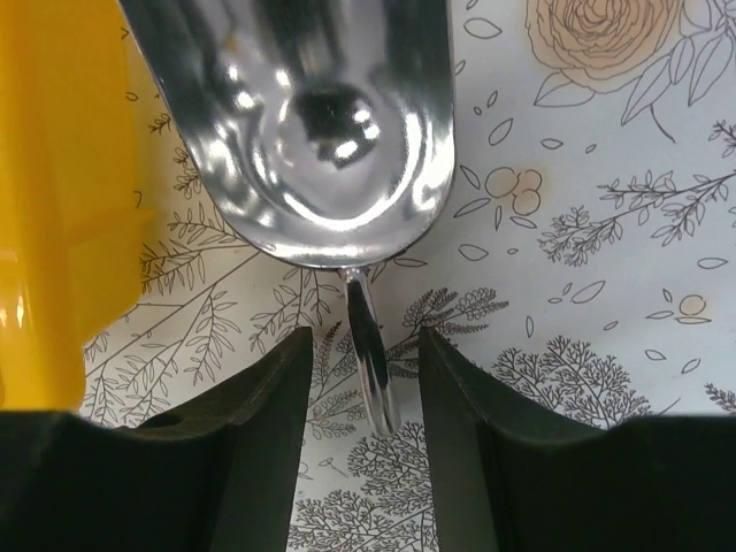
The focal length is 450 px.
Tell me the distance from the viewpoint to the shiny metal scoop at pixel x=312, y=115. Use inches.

4

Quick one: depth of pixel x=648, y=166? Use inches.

5

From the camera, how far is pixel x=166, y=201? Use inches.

6

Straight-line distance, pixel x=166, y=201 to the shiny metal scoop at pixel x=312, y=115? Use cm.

7

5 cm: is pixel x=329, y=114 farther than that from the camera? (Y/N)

Y

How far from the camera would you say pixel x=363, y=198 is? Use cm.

11

